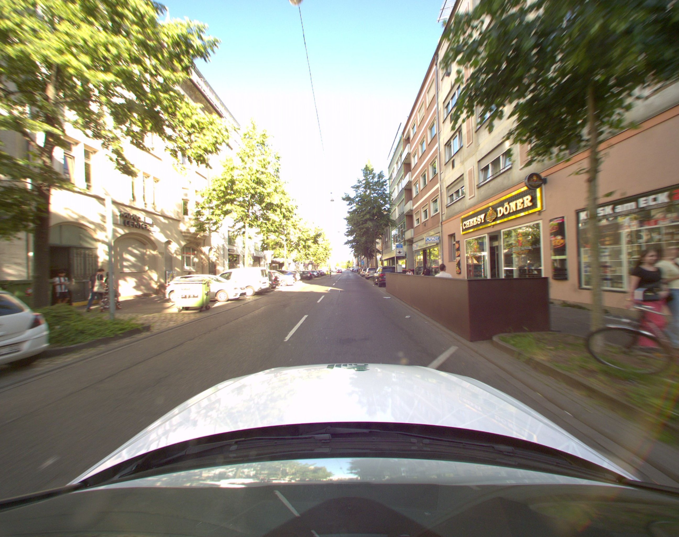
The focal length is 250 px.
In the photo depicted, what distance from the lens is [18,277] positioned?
31.4 feet

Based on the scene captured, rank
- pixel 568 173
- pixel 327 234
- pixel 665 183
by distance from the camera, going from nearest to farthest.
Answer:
pixel 568 173 < pixel 665 183 < pixel 327 234

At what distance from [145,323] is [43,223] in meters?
3.31

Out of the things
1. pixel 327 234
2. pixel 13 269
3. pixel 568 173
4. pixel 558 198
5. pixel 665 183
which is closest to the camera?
pixel 568 173

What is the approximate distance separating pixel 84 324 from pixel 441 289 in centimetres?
883

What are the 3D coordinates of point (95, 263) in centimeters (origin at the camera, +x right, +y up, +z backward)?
(-1248, 19, -1274)

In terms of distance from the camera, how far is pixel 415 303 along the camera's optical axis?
9261 millimetres

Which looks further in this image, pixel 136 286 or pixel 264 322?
pixel 136 286

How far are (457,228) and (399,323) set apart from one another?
34.9 ft

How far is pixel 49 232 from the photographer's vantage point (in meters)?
6.36

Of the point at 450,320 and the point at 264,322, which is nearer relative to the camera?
the point at 450,320

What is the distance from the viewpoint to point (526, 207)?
30.7 feet

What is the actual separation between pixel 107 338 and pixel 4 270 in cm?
769

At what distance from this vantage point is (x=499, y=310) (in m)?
5.21

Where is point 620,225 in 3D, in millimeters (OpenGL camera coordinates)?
(6919, 1029, -6359)

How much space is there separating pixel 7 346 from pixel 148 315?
19.9ft

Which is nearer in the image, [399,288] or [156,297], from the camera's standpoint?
[399,288]

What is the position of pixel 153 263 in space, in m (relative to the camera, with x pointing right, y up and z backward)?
(-12.41, 0.25, -16.54)

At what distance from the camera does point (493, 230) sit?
11.8m

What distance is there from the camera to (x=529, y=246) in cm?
942

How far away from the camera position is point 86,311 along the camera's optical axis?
6588 mm

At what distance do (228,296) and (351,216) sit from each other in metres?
18.2

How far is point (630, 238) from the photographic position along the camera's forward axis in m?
6.14
